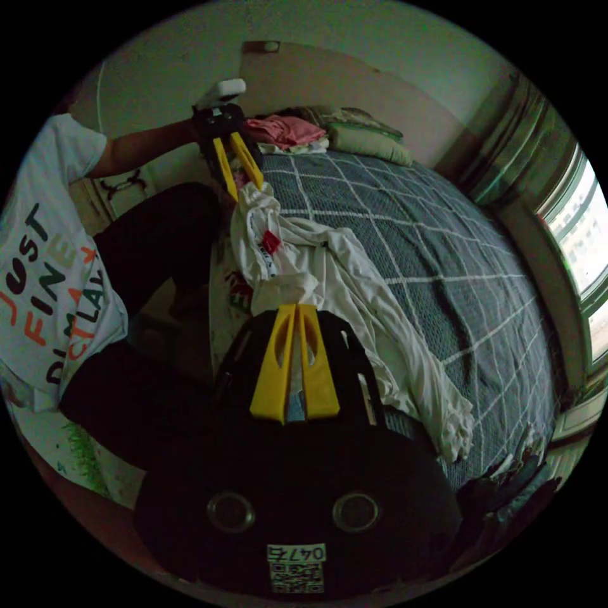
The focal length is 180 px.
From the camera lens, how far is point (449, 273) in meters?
0.377

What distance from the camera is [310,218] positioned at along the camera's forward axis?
13.21 inches

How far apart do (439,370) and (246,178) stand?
1.930ft

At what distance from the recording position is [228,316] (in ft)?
0.812

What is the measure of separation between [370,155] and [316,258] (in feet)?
2.479

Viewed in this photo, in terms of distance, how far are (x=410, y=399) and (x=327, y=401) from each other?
244mm

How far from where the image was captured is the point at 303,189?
14.93 inches

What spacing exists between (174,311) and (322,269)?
24.35 inches

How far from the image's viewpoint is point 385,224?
0.385 metres

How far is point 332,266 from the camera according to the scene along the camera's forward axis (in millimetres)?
276

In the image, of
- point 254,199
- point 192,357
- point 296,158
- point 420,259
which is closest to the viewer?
point 254,199

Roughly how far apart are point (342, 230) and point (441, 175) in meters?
1.549

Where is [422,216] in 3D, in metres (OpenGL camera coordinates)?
(0.375, 0.292, -0.457)

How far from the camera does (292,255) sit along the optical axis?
28.2cm

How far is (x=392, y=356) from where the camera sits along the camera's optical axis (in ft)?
0.784

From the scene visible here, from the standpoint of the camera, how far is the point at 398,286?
31.7cm

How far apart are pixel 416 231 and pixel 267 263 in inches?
16.60

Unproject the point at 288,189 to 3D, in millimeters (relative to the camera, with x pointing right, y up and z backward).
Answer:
(-40, 278, -365)

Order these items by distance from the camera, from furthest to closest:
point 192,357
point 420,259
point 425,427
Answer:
point 192,357 → point 420,259 → point 425,427

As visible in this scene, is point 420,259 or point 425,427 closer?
point 425,427

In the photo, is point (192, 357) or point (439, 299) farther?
point (192, 357)

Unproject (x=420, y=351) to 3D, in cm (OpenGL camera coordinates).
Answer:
(17.6, -6.7, -23.4)

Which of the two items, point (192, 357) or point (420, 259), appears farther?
point (192, 357)
